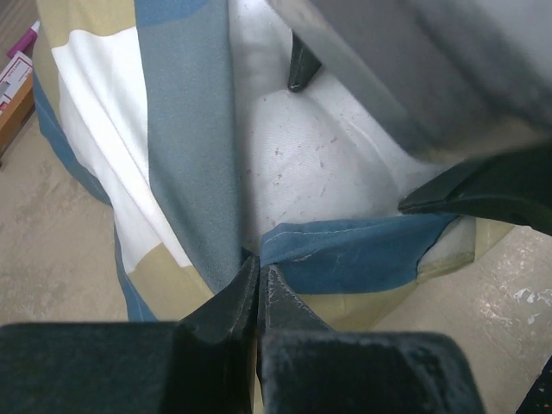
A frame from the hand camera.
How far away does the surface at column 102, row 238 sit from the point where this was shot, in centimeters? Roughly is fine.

Estimated at 33 centimeters.

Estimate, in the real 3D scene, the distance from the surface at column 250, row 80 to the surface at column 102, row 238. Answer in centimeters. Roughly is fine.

Roughly 25 centimeters.

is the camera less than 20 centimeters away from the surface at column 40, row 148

No

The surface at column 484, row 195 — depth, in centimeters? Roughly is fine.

Roughly 13 centimeters.

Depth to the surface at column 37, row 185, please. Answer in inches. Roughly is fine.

I'd estimate 14 inches.

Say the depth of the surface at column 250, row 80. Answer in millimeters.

Depth: 164 millimeters.

